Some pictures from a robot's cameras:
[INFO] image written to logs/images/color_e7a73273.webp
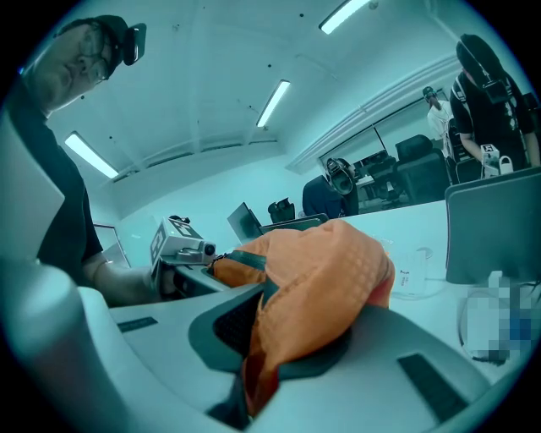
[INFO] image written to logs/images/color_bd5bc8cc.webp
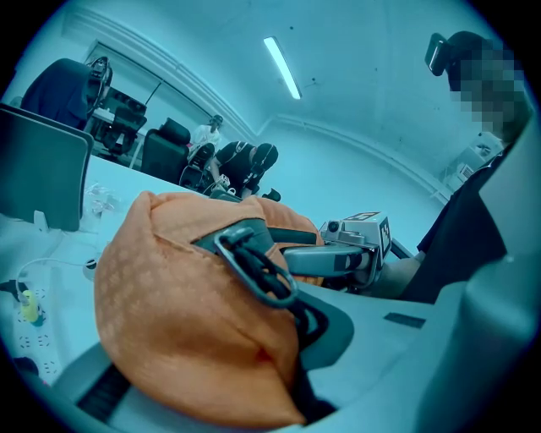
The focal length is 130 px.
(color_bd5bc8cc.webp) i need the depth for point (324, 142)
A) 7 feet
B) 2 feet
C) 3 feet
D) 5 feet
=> A)
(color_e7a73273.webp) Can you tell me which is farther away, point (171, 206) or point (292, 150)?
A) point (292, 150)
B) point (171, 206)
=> A)
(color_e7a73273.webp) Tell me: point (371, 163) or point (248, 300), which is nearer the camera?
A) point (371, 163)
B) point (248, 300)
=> B)
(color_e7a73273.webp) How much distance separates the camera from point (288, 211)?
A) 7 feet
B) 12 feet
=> A)
